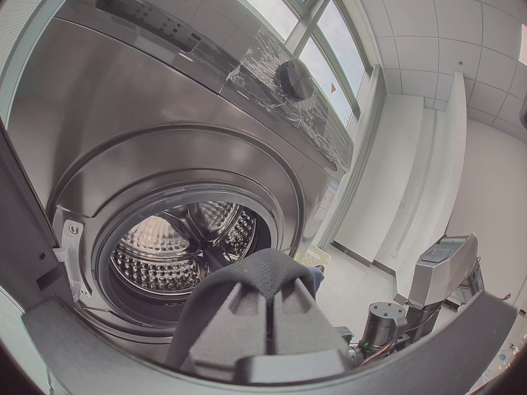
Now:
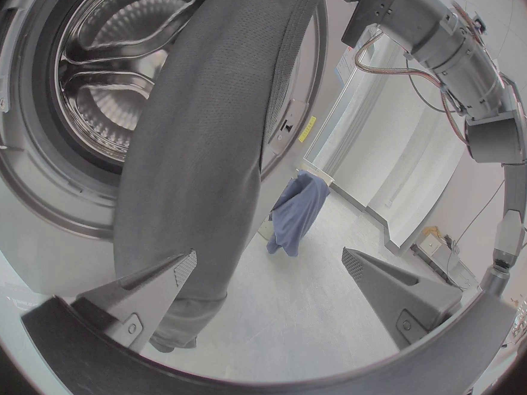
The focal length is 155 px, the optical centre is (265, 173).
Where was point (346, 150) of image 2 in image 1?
[345, 210]
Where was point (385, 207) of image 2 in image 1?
[391, 258]
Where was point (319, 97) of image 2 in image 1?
[300, 241]
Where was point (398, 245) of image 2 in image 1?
[406, 296]
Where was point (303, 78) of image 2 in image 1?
[287, 238]
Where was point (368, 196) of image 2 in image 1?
[373, 250]
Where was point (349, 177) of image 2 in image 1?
[352, 235]
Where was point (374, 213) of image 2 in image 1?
[382, 265]
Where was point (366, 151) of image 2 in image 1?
[365, 207]
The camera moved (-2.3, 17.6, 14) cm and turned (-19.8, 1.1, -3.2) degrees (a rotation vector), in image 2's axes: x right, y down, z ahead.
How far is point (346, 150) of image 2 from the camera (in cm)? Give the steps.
Same point in image 1: (345, 210)
Lens distortion: too large to triangulate
Depth by eye ≈ 201.7 cm
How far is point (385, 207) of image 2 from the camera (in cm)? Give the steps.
Same point in image 1: (391, 258)
Lens distortion: too large to triangulate
Depth by eye ≈ 195.2 cm
